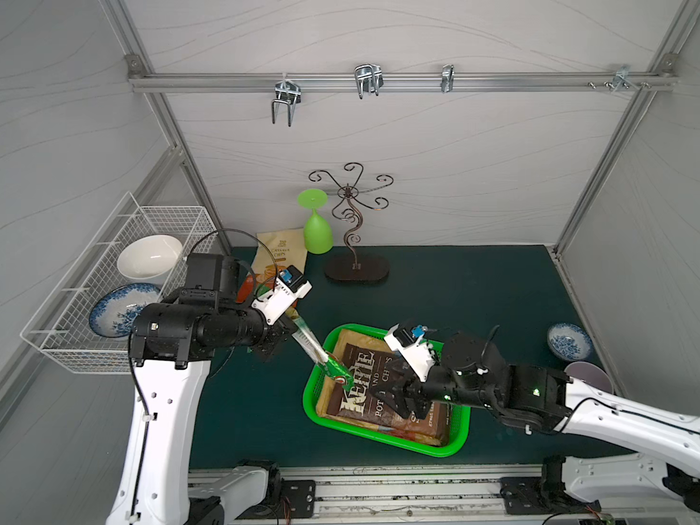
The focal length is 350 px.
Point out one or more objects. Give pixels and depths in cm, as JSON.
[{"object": "aluminium base rail", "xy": [461, 507], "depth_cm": 74.2}, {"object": "dark metal ornament stand", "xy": [354, 267], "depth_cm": 116.7}]
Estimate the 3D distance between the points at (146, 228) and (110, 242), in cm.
11.1
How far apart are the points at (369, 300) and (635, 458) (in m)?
0.759
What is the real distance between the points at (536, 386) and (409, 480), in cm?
45.8
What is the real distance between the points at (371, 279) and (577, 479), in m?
0.738
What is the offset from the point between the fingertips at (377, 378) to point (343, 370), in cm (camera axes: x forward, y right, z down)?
-0.1, -6.1, -1.4
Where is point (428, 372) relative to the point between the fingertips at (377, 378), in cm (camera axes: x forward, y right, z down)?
-7.2, 8.0, -2.9
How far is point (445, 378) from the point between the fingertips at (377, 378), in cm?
14.0
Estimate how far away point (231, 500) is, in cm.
52.2
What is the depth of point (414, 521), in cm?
73.2
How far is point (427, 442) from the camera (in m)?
0.777
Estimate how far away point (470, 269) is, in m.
1.198
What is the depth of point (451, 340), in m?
0.492
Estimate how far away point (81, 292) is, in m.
0.616
